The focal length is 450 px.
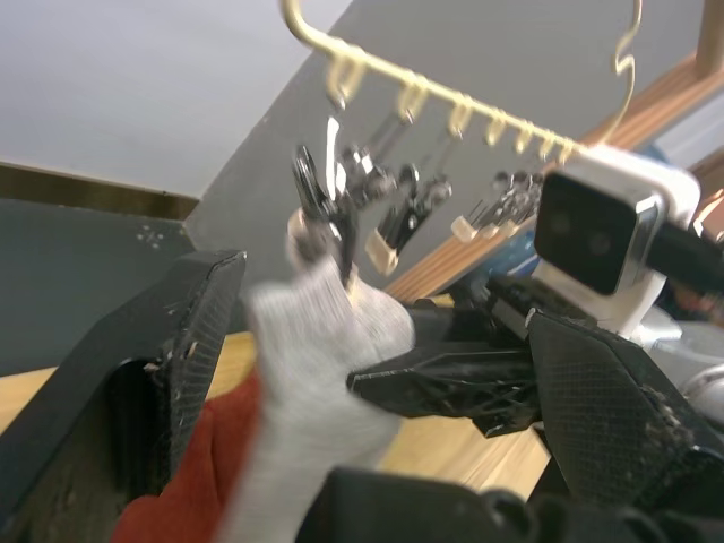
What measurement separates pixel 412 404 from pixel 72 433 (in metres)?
0.106

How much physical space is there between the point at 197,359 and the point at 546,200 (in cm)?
13.3

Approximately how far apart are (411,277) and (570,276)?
1.781ft

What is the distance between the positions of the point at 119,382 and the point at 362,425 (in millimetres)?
95

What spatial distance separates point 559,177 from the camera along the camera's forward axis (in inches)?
5.91

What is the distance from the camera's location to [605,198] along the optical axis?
5.49 inches

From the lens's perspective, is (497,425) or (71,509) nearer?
(71,509)

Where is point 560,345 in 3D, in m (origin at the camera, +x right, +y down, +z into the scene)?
(0.041, 0.016, 0.091)

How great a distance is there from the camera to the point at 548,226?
16.2 cm

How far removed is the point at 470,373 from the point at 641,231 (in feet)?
0.232

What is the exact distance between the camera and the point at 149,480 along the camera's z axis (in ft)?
0.214

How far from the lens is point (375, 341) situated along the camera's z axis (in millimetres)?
140

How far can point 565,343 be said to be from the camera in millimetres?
89

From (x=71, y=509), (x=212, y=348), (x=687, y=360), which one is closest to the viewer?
(x=71, y=509)

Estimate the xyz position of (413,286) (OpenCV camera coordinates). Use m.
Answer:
(0.083, 0.029, 0.695)

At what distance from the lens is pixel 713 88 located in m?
0.552

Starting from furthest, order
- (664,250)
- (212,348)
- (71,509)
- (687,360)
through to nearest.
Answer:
(687,360)
(664,250)
(212,348)
(71,509)

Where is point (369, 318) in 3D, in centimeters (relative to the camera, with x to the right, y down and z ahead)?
(0.3, 1.6, 14.1)

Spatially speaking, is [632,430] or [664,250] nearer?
[632,430]

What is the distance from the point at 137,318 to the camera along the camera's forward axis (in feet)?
0.214

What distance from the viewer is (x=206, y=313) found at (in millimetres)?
73

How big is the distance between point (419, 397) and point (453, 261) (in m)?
0.533
